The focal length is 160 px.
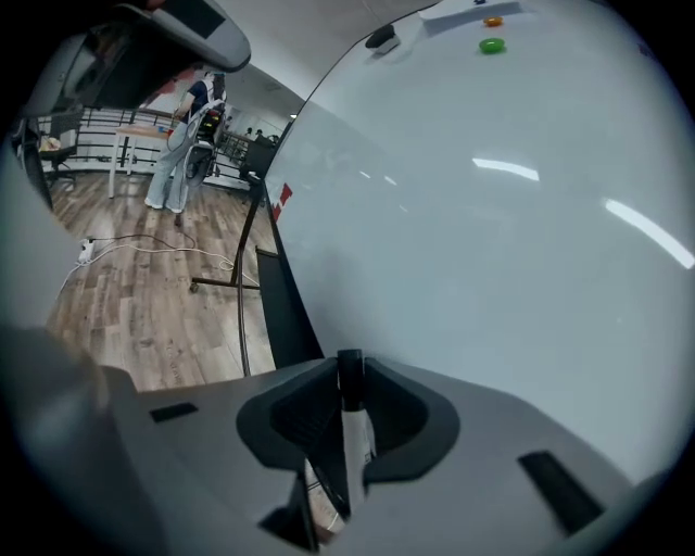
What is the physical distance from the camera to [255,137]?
2371mm

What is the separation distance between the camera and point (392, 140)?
0.135 meters

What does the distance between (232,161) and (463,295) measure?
4.451 m

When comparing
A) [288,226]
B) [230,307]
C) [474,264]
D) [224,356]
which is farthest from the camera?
[230,307]

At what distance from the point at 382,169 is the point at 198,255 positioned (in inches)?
74.84

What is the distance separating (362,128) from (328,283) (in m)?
0.213

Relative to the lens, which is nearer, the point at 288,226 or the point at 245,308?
the point at 288,226

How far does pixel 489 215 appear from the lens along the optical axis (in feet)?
0.245

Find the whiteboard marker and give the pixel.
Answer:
(350,425)

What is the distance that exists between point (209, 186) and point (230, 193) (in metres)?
0.440

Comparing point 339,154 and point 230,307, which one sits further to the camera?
point 230,307

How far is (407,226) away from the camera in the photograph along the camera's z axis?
117mm

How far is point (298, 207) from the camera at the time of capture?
0.284 metres

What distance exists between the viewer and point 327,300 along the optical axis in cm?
18.1

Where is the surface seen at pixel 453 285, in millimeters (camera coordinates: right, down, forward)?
(64, 4, 91)

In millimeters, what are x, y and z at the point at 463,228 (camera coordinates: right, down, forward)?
(69, -30, 86)

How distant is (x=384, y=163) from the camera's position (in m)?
0.139

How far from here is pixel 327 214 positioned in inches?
8.14
